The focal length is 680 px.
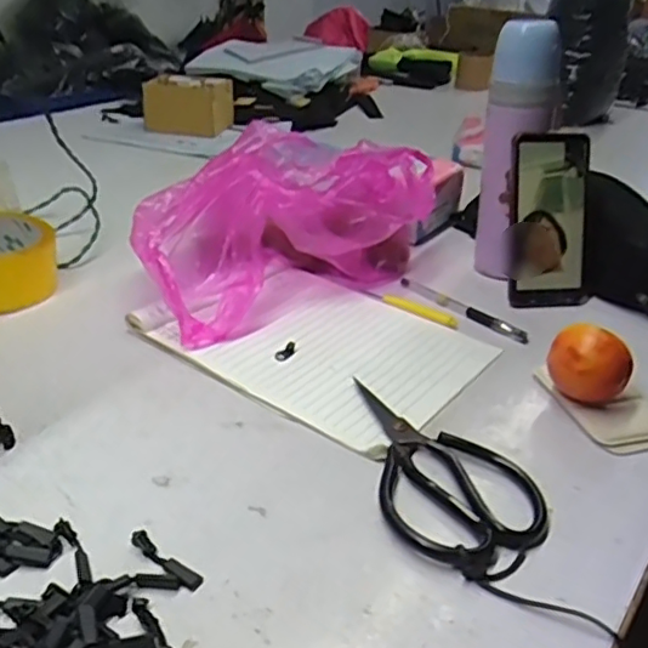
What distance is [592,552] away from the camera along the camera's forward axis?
401mm

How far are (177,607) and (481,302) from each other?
16.71 inches

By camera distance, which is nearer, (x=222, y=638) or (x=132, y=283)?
(x=222, y=638)

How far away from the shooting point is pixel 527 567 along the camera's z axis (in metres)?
0.386

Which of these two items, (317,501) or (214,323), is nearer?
(317,501)

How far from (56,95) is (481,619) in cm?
231.6

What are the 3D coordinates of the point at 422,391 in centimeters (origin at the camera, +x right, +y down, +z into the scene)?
(7.7, 5.2, 52.5)

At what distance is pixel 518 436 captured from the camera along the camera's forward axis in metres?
0.493

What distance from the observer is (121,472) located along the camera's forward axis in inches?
17.59

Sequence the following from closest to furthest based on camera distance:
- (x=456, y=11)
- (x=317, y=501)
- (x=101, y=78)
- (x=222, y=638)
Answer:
(x=222, y=638), (x=317, y=501), (x=456, y=11), (x=101, y=78)

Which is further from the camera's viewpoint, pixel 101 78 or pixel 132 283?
pixel 101 78

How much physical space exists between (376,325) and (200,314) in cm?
16.3

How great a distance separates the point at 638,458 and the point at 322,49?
1202 mm

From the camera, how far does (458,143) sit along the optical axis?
3.531 feet

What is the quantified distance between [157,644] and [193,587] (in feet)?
0.131

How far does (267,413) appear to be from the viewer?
1.660 feet

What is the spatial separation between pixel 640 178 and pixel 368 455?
1308 mm

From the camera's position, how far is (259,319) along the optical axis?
24.05 inches

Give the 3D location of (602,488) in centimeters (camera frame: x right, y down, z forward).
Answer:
(18.4, 10.9, 44.7)

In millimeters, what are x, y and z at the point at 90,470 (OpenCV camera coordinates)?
(-155, 97, 449)

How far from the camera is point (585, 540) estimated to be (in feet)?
1.338

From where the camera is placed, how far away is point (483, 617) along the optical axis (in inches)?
14.17

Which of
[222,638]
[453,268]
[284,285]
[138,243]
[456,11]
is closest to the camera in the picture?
[222,638]
